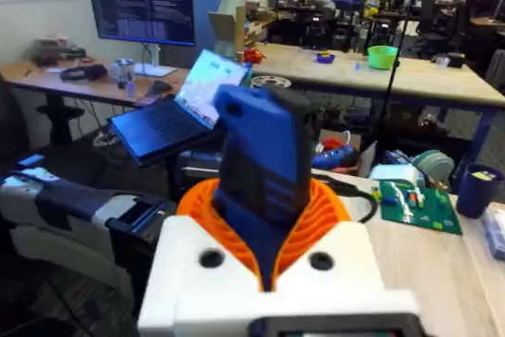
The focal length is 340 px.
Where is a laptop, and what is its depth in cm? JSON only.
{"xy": [156, 127], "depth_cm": 108.7}
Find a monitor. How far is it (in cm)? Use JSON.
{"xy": [151, 21], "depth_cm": 188.8}
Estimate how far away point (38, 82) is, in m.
1.755
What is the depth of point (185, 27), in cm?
185.5
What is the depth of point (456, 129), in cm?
364.8
